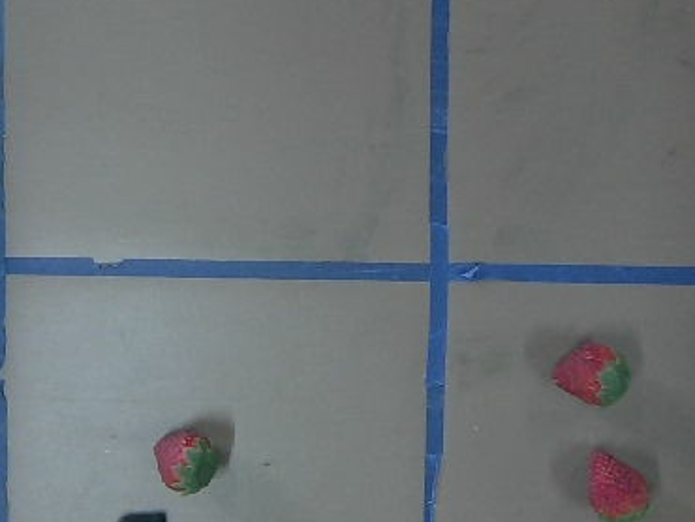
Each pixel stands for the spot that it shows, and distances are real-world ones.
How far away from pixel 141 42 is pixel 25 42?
0.064 meters

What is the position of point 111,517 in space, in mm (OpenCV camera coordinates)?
(-133, 144, 503)

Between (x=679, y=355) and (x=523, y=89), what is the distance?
168 millimetres

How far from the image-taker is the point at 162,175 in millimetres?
477

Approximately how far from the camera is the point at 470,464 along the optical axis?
0.489 meters

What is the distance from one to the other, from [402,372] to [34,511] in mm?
223

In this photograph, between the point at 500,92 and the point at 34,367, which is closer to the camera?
the point at 500,92

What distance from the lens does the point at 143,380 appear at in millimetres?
492

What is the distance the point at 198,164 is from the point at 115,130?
0.160 feet

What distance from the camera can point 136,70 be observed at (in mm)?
470

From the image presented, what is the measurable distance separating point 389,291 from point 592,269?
0.363ft

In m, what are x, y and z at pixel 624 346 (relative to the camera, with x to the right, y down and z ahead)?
(0.151, 0.047, 0.477)

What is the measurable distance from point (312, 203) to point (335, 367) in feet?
0.299

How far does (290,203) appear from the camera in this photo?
475 millimetres

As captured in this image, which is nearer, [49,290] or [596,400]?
[596,400]

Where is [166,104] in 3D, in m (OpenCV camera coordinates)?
(-0.098, -0.085, 0.472)

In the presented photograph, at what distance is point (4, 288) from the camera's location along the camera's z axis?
489mm

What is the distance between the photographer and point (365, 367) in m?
0.485

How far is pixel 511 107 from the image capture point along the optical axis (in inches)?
18.22

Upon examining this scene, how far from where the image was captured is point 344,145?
0.470m
